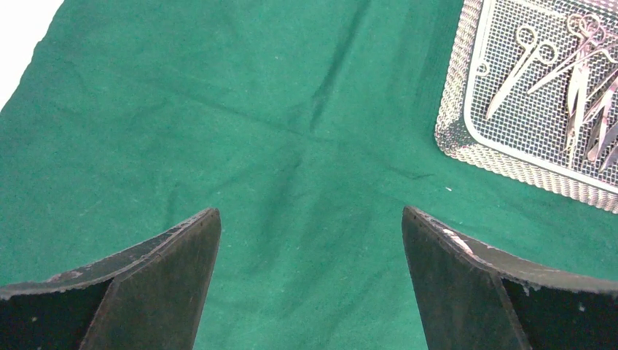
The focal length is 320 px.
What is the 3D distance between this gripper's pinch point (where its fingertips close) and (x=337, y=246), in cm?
16.2

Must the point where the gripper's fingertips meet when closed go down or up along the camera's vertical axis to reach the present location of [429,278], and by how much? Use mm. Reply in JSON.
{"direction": "down", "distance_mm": 18}

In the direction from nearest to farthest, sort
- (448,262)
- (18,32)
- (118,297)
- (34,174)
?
1. (118,297)
2. (448,262)
3. (34,174)
4. (18,32)

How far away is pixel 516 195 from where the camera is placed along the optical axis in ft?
1.089

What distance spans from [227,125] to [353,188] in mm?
138

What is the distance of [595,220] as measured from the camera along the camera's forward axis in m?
0.339

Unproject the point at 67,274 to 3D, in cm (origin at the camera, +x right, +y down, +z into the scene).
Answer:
(-6.0, 2.4, 7.5)

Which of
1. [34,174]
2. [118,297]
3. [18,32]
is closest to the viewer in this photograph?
[118,297]

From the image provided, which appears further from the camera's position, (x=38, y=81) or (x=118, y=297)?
(x=38, y=81)

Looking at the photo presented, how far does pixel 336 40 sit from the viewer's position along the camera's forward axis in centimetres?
33.8

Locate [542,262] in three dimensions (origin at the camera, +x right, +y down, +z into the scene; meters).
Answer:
(0.237, 0.090, 0.323)

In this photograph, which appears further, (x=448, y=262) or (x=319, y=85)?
(x=319, y=85)

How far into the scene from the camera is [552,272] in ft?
0.248

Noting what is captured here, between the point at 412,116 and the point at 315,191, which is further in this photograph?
the point at 412,116

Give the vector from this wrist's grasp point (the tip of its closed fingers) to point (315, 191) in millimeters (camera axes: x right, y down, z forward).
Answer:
(4, -4, 158)

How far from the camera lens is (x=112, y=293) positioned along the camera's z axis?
0.225 feet

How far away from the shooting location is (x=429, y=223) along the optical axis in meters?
0.116

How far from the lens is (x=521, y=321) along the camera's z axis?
6.4 centimetres

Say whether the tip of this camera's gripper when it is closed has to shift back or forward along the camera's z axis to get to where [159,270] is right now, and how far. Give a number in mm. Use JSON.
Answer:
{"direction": "back", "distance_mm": 60}

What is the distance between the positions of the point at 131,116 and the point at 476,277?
0.318 meters

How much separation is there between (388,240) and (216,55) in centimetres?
25.3

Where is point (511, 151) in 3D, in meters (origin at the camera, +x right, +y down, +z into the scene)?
(0.166, -0.021, 0.263)

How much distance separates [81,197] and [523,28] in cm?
50.3

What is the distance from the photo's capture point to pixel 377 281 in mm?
300

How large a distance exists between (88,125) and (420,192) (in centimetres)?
32.7

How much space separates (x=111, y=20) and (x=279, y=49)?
0.556ft

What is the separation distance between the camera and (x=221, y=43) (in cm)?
32.1
